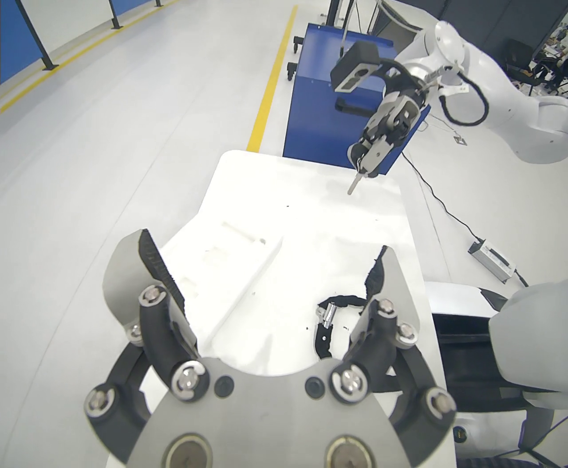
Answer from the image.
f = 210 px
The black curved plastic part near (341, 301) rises 1.5 centimetres from the work surface.
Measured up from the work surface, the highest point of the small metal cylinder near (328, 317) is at 3.9 centimetres.
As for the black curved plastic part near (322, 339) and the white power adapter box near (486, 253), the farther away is the white power adapter box.
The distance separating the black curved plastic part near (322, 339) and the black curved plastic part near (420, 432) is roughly 38.5 centimetres.
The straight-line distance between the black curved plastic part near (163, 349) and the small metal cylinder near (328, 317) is 40.0 centimetres.
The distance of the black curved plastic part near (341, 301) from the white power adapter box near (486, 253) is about 146.7 centimetres.
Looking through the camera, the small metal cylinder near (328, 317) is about 42.1 centimetres away.
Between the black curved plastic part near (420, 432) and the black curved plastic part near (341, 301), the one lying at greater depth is the black curved plastic part near (341, 301).
